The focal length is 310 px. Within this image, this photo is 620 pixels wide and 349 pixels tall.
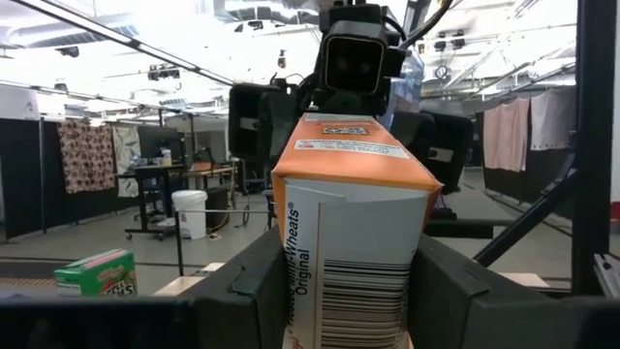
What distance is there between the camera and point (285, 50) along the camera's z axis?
15.788 feet

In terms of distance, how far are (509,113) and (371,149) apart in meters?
4.836

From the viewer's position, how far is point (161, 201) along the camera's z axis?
14.706ft

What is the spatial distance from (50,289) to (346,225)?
3562 millimetres

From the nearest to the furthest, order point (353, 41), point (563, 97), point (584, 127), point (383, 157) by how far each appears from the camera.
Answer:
point (383, 157) < point (353, 41) < point (584, 127) < point (563, 97)

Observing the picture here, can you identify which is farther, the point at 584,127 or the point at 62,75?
the point at 62,75

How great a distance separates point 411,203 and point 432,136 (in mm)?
158

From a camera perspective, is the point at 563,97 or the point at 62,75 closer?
the point at 563,97

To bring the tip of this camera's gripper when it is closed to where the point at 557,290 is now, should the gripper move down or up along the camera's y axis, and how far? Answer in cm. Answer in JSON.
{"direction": "down", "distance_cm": 18.0}

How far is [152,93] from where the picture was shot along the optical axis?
5.232 metres

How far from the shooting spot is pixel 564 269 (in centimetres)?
272.7

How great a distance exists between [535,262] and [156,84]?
5.701 metres

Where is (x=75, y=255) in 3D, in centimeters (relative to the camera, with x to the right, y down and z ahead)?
(-265.8, 87.4, 347.3)

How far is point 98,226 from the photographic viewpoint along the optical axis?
4.793m

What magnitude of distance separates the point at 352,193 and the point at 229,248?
3.707m

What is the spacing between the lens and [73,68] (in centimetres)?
481.7

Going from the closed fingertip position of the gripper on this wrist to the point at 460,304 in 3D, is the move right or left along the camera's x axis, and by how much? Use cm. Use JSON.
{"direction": "right", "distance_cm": 1.8}

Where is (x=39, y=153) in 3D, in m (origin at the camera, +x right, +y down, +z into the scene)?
(-3.876, -0.334, 4.400)

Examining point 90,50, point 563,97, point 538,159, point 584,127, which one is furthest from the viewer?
point 90,50

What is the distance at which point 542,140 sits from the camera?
3604 mm

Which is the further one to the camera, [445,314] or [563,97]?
[563,97]

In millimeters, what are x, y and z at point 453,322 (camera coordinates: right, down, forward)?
(28, 29, 62)

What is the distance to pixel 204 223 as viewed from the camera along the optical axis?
4.021 meters

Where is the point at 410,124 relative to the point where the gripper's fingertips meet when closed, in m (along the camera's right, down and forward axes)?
(0.057, -0.055, 0.105)

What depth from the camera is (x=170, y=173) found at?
417.0cm

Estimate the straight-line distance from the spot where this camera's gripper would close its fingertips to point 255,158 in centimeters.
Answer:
16.5

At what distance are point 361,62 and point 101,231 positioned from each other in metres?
5.307
